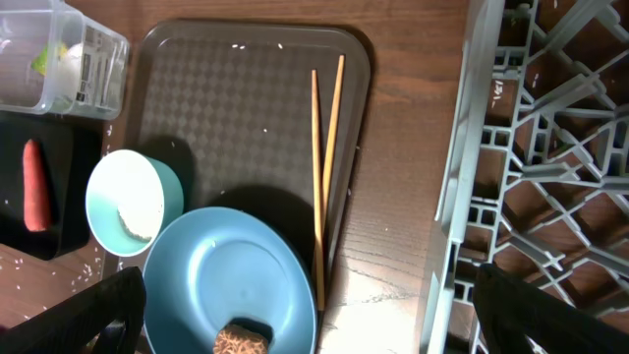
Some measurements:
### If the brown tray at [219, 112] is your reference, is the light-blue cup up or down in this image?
down

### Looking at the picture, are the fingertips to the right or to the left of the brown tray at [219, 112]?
right

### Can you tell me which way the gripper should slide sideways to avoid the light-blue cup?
right

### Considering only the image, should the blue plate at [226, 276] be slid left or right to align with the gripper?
right

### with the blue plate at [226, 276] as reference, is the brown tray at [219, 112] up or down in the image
up

